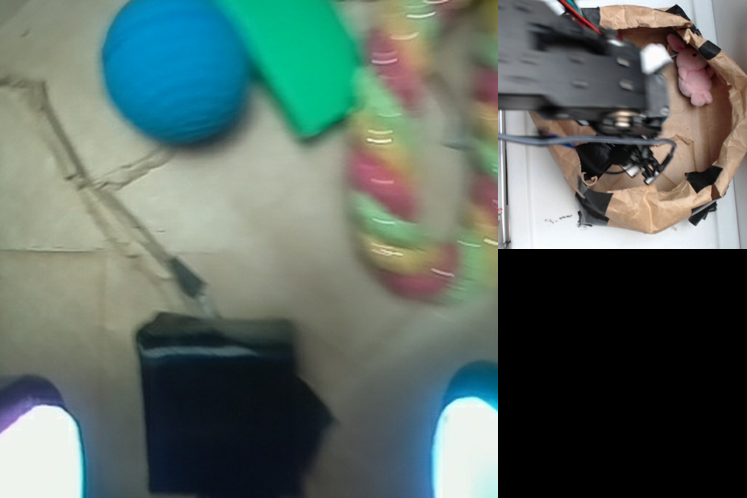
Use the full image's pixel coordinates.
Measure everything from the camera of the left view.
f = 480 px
How far should the jaws open to grab the blue ball @ (x=176, y=66)?
Roughly 1.5 in.

Say the depth of the green block @ (x=278, y=21).
Roughly 5.5 in from the viewpoint.

